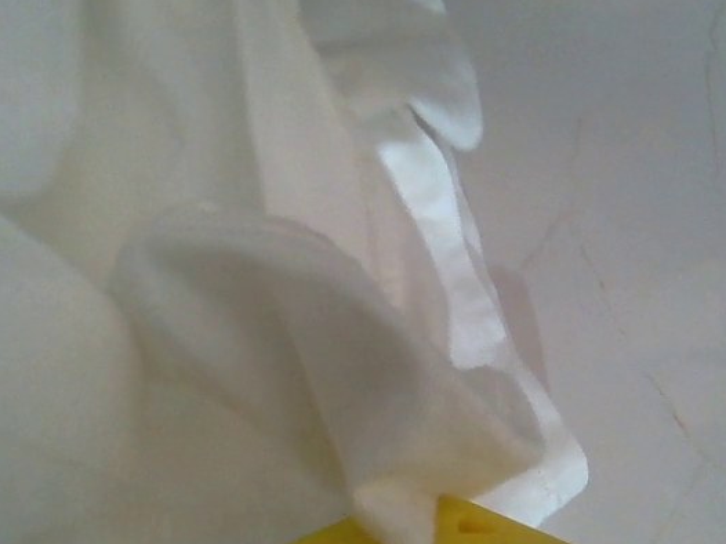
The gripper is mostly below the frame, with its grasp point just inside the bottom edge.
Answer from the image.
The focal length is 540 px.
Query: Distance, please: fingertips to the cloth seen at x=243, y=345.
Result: ~7.9 centimeters
